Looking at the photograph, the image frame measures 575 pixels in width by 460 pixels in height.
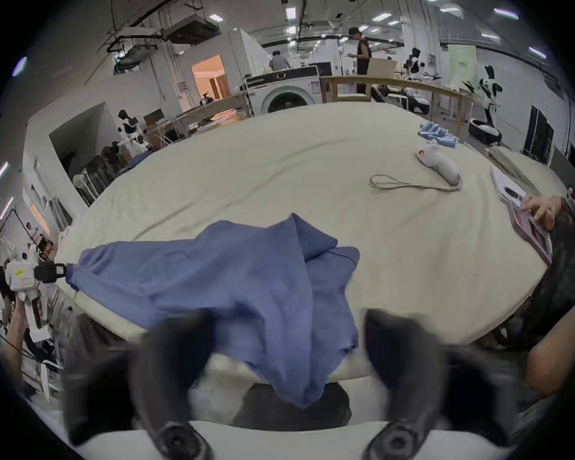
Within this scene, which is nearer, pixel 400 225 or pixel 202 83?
pixel 400 225

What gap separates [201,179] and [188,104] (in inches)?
262.30

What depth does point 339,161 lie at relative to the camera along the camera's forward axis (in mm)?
324

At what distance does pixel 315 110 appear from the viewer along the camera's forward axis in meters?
0.74

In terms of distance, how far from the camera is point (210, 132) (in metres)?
0.90

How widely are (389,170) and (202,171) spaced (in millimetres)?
446

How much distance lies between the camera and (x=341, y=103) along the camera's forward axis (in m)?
0.83

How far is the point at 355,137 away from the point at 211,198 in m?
0.39

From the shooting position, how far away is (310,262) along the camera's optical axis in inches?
7.98

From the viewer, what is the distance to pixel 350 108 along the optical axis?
2.325 feet

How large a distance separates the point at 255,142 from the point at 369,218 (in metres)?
0.43

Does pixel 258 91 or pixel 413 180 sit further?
pixel 258 91

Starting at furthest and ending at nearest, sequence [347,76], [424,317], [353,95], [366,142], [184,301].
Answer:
[353,95] → [347,76] → [366,142] → [184,301] → [424,317]

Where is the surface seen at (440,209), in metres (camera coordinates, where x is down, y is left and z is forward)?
(-0.030, -0.224, 0.197)

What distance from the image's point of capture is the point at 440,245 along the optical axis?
0.16 m

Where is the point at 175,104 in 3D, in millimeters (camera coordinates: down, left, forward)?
(-4029, 3636, 4051)

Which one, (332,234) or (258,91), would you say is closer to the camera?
(332,234)

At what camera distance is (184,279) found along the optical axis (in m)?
0.19

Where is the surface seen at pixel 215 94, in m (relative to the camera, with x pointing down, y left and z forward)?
(-4.920, 2.621, 4.893)

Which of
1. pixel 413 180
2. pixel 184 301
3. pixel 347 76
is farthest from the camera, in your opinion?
pixel 347 76

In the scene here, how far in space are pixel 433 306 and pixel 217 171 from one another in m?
0.48

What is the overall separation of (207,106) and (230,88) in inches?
198.87

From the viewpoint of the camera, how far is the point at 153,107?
363.1cm
